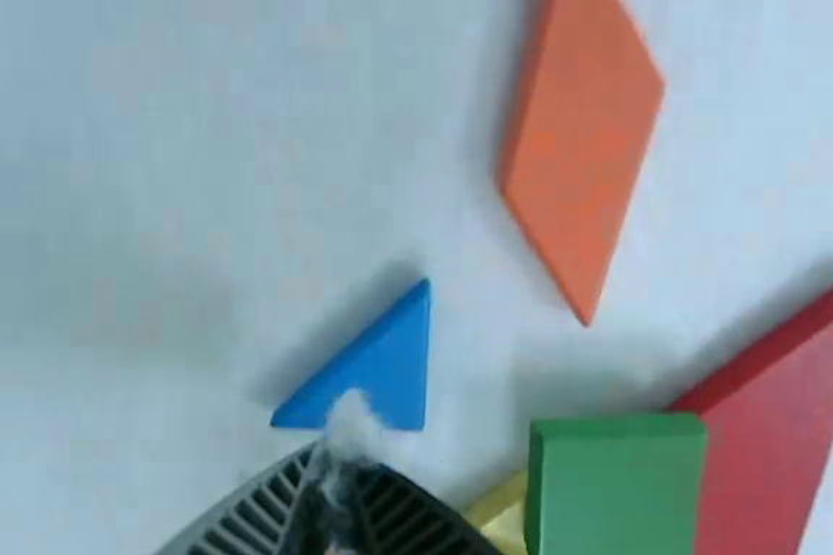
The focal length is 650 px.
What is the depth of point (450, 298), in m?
0.139
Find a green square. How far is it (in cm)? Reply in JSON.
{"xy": [615, 490], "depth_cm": 13.7}
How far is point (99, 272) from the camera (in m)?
0.137
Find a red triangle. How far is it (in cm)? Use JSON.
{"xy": [764, 463], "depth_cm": 14.5}
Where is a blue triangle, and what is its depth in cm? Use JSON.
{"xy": [373, 373], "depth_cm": 13.8}
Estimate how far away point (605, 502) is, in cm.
13.8
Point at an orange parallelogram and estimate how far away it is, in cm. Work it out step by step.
Position in the image: (583, 145)
Endpoints: (504, 138), (638, 171)
Span in pixels = sqrt((638 - 504)^2 + (171 - 138)^2) = 138 px
True span: about 2.7 cm
Distance from the camera = focal length * true span / span in pixels = 650 * 2.7 / 138 = 12.7 cm
